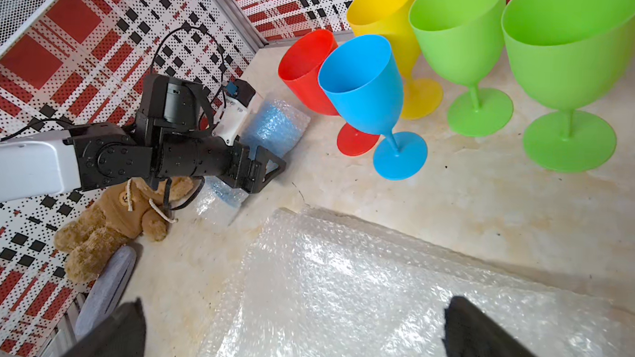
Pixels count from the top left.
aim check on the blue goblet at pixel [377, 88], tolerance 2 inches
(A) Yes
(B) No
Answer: B
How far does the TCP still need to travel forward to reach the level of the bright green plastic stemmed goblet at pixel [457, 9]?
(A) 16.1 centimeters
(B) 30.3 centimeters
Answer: B
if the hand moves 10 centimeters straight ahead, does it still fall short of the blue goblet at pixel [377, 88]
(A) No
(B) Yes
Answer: B
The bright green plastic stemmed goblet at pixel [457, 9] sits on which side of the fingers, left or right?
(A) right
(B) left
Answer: A
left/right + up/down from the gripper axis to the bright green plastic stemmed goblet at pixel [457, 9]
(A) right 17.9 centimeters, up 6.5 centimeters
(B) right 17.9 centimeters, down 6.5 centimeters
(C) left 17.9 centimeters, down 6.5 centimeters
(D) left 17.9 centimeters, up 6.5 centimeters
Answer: A
